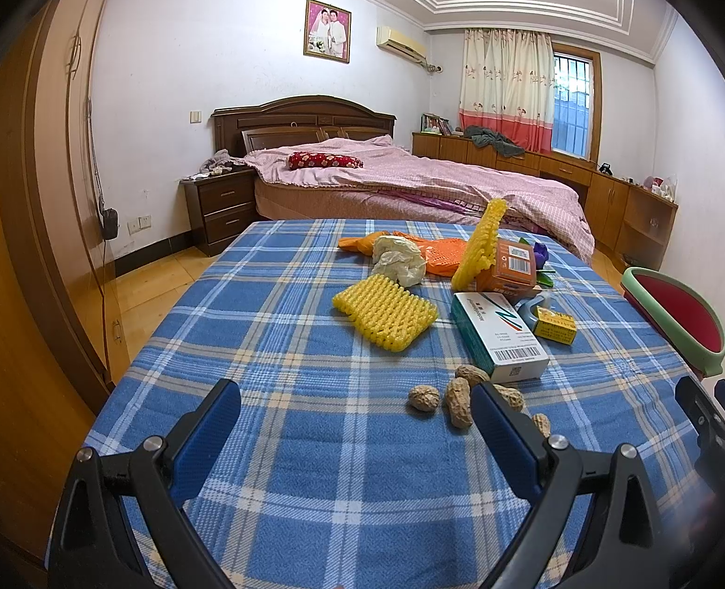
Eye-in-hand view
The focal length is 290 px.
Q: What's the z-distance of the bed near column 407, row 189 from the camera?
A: 109.5 centimetres.
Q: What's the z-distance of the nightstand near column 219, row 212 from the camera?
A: 158.7 centimetres.
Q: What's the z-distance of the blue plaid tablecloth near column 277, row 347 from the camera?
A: 20.2 centimetres.
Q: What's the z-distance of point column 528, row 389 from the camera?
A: 16.7 centimetres.
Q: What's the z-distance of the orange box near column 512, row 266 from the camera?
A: 22.1 centimetres.
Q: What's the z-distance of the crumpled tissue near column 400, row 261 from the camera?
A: 27.0 centimetres.
